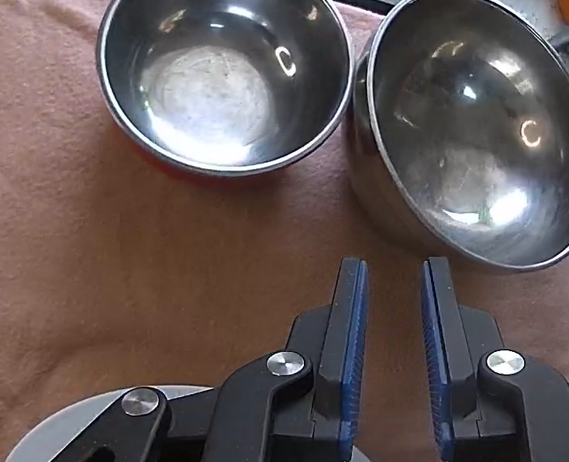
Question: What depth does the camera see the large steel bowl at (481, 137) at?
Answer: 23.5 cm

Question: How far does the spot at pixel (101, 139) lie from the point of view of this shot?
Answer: 21.4 cm

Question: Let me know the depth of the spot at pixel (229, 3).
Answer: 20.8 cm

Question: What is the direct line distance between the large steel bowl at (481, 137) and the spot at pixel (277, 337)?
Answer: 14.8 cm

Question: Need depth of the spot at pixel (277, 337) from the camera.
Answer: 22.2 cm

